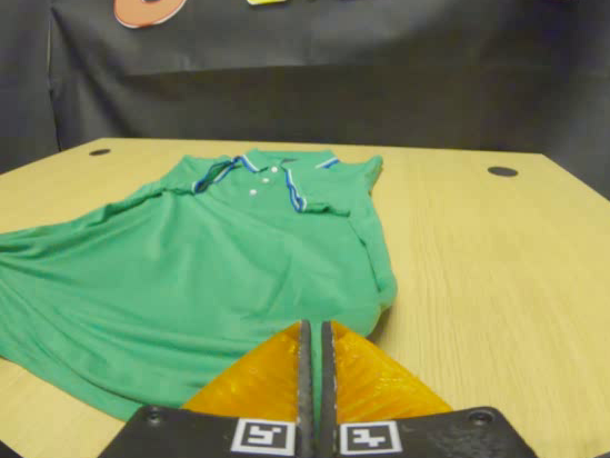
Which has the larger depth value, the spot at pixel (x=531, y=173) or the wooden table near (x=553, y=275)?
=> the spot at pixel (x=531, y=173)
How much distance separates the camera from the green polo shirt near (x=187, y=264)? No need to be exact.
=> about 34 centimetres
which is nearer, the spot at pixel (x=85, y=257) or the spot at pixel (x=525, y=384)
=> the spot at pixel (x=525, y=384)
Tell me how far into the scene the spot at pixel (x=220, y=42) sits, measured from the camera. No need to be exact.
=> about 70 centimetres
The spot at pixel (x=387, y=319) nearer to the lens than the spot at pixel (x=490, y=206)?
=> yes
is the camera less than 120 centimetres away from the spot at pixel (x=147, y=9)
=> yes
